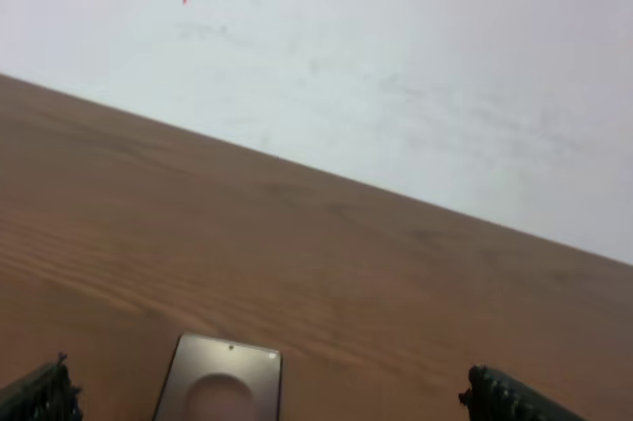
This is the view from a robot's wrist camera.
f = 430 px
Is the phone at (x=220, y=409) left or right of the gripper, and by how much in inches? Leave out the unit. Positive means right.
-1.6
Please tell me the depth of the phone at (x=220, y=409) as seen from the camera. Give it in inches. Leave out the unit.
11.0
quick one: wrist camera frame, up or down for the fingers to point at the phone at (x=220, y=409)
down
